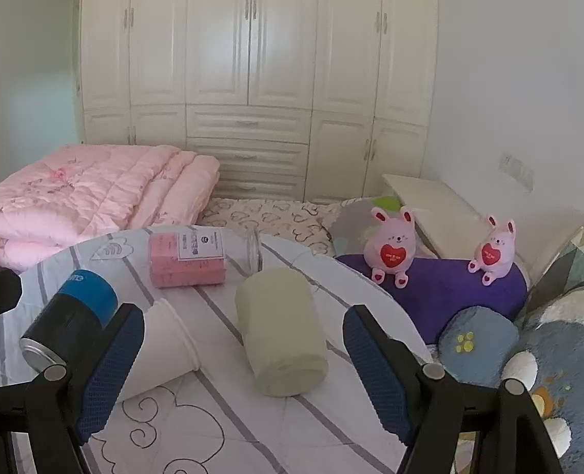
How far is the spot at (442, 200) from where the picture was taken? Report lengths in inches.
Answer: Approximately 56.3 inches.
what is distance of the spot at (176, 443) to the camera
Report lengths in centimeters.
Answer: I'd estimate 19.6 centimeters.
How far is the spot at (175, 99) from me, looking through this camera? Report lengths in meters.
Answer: That's 1.723 meters.
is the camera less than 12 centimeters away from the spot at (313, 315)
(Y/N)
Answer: N
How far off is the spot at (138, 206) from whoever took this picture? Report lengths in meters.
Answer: 0.962 meters from the camera.
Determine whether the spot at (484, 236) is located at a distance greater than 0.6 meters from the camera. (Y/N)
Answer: Y
